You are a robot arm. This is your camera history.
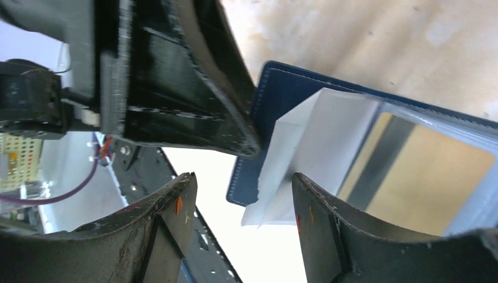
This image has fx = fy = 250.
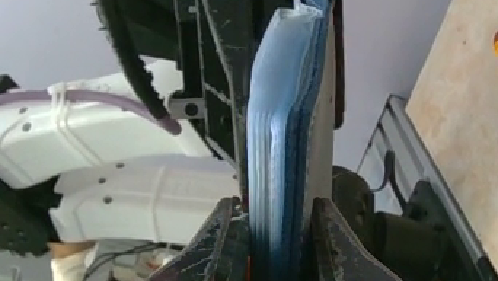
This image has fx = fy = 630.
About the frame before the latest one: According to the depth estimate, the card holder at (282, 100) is 145 mm from the camera.
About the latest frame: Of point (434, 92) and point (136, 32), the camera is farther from point (434, 92).
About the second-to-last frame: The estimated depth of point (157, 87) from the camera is 125 mm.
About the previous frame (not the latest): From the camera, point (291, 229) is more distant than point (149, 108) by 80 mm.
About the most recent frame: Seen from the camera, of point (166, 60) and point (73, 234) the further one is point (73, 234).
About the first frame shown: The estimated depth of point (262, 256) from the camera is 224 mm.
